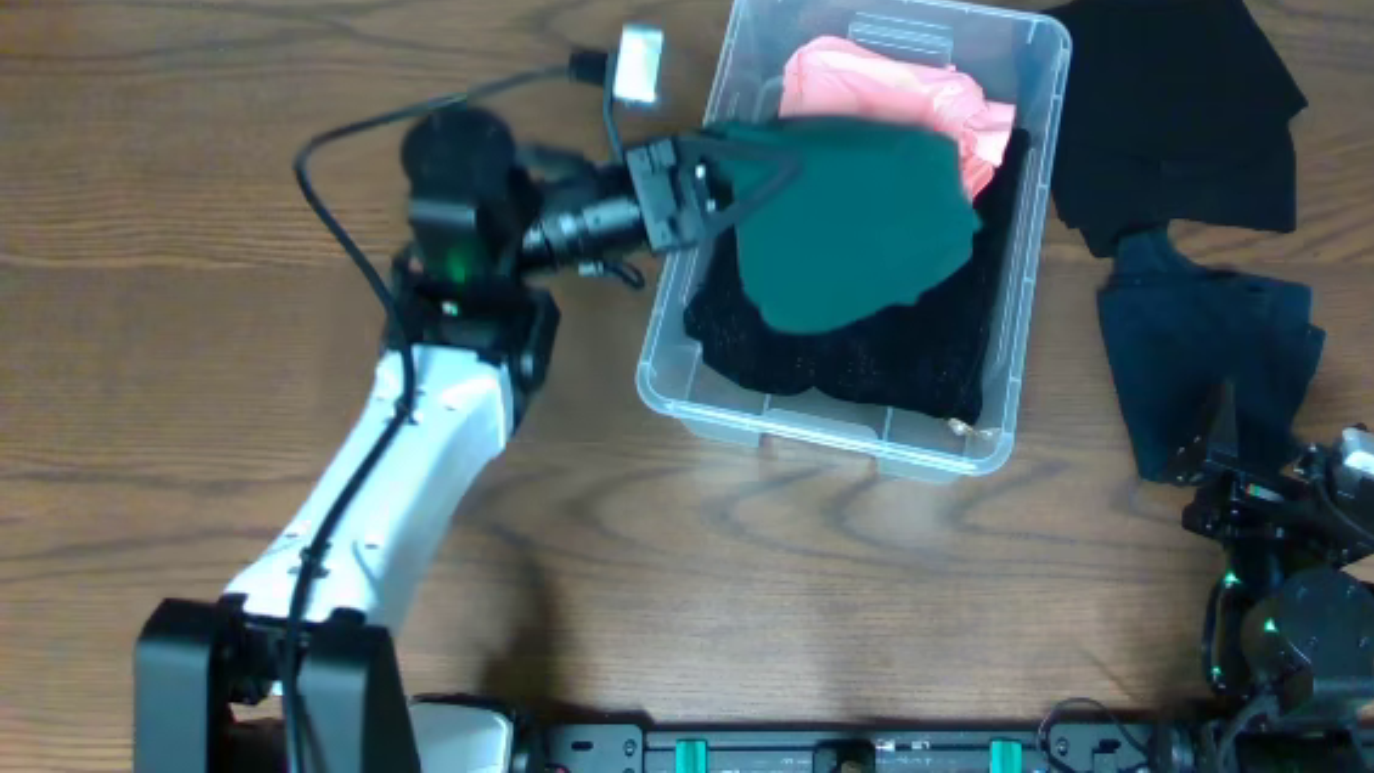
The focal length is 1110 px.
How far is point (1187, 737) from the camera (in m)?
0.706
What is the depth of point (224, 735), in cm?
45.7
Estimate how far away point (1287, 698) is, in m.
0.603
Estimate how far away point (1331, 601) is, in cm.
58.9
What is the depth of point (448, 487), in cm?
53.8
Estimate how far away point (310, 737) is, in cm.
41.9
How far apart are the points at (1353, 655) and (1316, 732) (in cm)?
9.7
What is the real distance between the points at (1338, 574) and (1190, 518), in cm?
13.3
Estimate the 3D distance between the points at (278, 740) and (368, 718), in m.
0.067
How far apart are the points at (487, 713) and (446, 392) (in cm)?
24.9
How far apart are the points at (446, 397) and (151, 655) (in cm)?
17.3
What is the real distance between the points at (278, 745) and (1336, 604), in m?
0.519
